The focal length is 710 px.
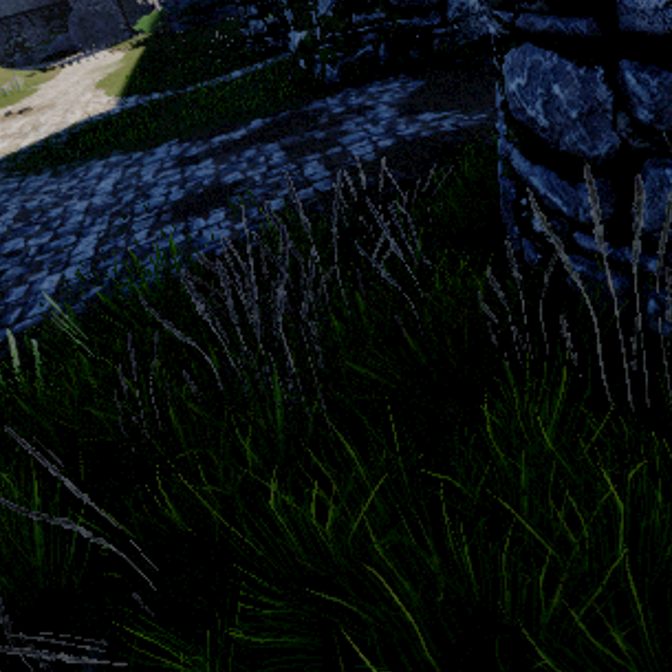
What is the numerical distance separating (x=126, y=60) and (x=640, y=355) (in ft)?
98.4

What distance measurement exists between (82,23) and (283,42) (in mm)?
45077

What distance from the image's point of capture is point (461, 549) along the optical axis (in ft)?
9.56

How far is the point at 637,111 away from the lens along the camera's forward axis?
321 cm

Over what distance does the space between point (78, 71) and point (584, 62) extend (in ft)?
105

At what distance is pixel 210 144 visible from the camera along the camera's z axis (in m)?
11.3

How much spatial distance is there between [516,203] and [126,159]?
29.5 ft

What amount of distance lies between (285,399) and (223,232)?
3611 mm

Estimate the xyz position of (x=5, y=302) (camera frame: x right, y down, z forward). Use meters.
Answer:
(-3.27, -0.40, 7.31)

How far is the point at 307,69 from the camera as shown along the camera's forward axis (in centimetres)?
1342

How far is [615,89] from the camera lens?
3.34 m

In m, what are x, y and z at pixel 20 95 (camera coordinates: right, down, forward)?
(-11.78, -9.13, 26.04)

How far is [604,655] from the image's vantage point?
2.55m

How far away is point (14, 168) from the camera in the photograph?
1322 cm

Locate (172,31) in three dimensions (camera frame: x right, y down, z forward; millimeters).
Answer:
(-10430, -19570, 43098)

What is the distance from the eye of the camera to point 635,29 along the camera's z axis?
9.95 ft

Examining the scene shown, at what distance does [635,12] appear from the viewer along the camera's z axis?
2979 millimetres

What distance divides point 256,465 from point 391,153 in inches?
205
